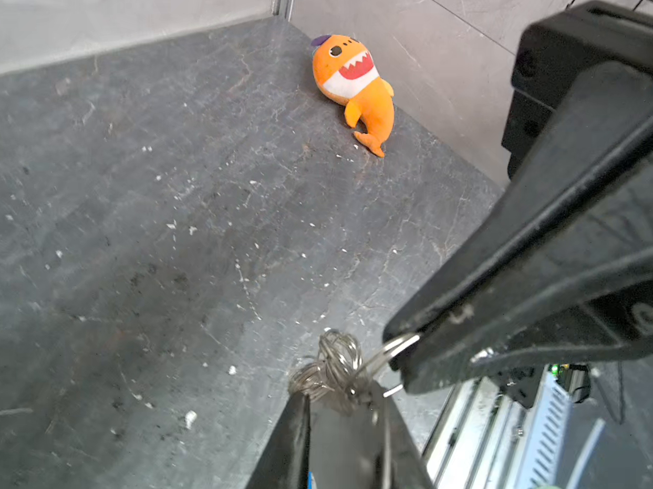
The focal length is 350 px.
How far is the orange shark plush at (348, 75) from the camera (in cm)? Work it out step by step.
Real span ≈ 21.2 cm
Edge pixels: (319, 36), (390, 133)
Span in pixels = √((390 - 319)² + (133 - 36)²) = 120 px
Depth = focal length × real span / span in pixels = 350 × 21.2 / 120 = 61.8 cm
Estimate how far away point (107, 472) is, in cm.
28.7
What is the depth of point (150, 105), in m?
0.540
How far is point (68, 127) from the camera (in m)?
0.471
